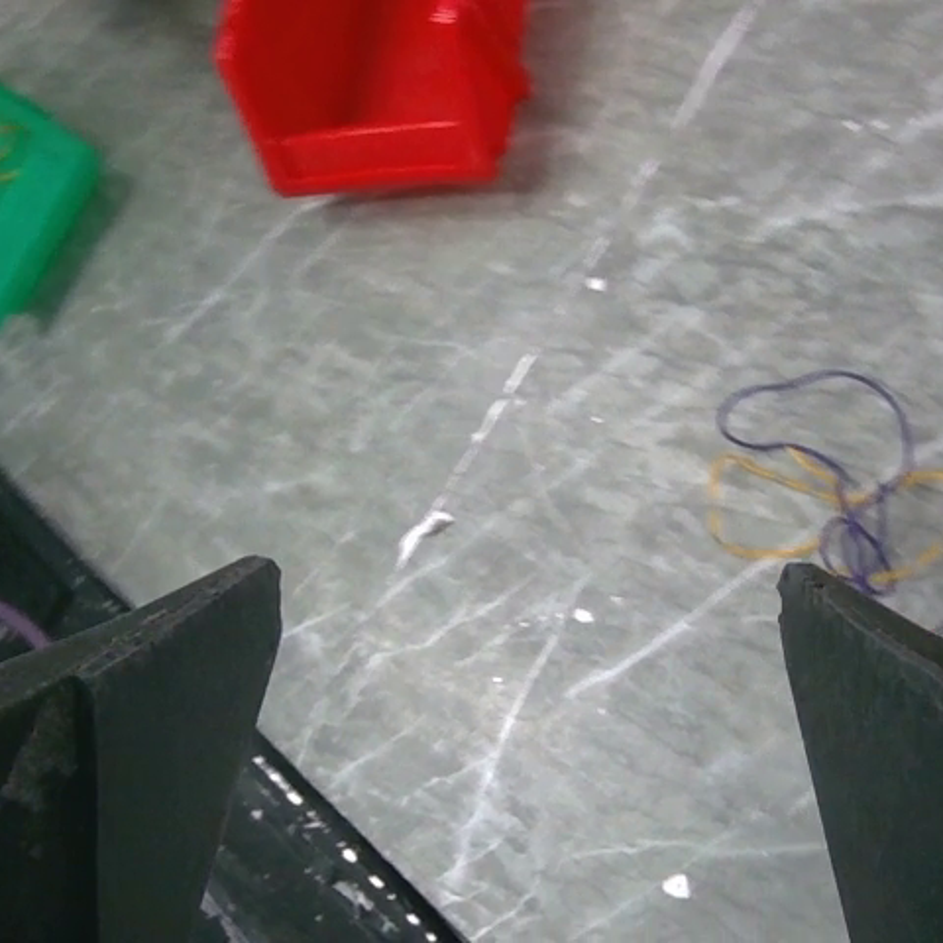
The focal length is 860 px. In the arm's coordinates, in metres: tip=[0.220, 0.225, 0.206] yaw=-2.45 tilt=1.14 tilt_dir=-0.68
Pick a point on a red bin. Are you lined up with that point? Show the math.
Red bin: pixel (378, 87)
Spot straight below the gripper: (738, 624)
Error right in the image ≈ -0.171 m
Error up in the image ≈ 0.274 m
Image right, in the arm's axes = (cos(yaw), sin(yaw)) = (cos(-2.45), sin(-2.45)) = (-0.770, -0.638)
Image up, in the arm's axes = (-sin(yaw), cos(yaw)) = (0.638, -0.770)
Move = error right × image right + error up × image up = -0.171 × (-0.770, -0.638) + 0.274 × (0.638, -0.770) = (0.306, -0.102) m
Goal = tip + move = (0.220, 0.225) + (0.306, -0.102) = (0.526, 0.123) m
Distance to move = √(0.306² + (-0.102)²) = 0.323 m
Lined up (within 0.02 m)? 0.323 ≥ 0.02, so no
